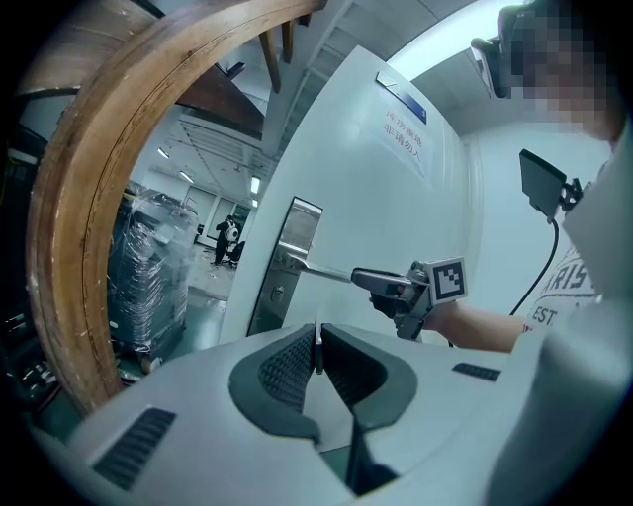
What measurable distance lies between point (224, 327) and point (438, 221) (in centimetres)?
76.3

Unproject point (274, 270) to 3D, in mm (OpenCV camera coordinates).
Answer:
(-87, 37, 299)

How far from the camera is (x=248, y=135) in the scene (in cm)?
176.3

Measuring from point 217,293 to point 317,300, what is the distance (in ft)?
8.222

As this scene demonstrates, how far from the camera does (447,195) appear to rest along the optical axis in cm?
50.2

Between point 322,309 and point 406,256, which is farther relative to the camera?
point 406,256

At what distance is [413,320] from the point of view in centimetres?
22.4

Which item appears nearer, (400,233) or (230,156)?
(400,233)

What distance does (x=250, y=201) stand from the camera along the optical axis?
3.952 metres

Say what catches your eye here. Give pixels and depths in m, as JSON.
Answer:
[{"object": "lock plate", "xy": [287, 258], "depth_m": 0.306}, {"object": "keyhole", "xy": [279, 294], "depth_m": 0.307}, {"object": "thin key", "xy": [318, 347], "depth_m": 0.098}]

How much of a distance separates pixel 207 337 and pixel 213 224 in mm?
3837

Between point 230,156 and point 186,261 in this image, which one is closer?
point 186,261

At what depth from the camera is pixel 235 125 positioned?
5.098ft

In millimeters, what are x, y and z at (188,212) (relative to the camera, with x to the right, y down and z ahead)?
(-750, -232, 701)

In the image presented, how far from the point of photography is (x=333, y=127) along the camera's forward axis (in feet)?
1.050

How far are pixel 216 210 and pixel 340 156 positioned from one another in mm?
4872

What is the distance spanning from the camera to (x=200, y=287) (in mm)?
2083

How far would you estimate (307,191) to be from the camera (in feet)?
1.025
